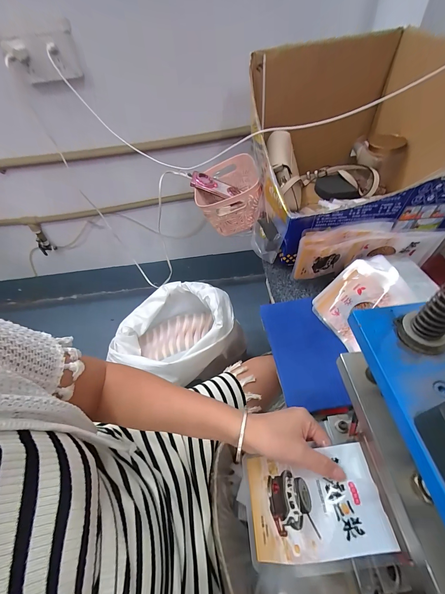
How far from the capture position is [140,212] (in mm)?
1075

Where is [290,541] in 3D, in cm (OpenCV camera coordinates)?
(7.1, 25.3, 25.7)

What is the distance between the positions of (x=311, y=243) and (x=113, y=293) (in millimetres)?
1267

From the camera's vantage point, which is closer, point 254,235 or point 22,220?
point 254,235

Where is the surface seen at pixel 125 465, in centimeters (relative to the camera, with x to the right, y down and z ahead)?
(-13.6, 23.6, 34.7)

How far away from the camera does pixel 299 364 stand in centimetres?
41.5

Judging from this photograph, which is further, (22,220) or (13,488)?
(22,220)

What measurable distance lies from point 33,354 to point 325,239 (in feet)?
1.505

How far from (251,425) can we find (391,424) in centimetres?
14.2

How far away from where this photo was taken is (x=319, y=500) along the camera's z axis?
27.3 cm

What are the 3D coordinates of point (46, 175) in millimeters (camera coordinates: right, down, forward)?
(-640, -441, 903)

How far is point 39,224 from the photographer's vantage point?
3.492 feet

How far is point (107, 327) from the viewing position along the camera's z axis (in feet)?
4.325

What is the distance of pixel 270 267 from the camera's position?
56.6 centimetres

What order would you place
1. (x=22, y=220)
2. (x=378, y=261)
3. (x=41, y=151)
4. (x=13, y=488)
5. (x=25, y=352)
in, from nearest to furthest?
(x=13, y=488), (x=25, y=352), (x=378, y=261), (x=41, y=151), (x=22, y=220)

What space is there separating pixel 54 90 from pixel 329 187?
82.1cm

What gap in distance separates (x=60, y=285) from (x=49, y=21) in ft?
3.538

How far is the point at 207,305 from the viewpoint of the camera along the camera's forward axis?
0.803 meters

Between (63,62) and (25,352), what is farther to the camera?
(63,62)

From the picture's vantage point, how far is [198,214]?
3.588 feet

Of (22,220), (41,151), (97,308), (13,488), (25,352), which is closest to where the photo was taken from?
(13,488)

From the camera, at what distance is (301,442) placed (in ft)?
0.919

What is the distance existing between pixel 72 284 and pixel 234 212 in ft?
3.865
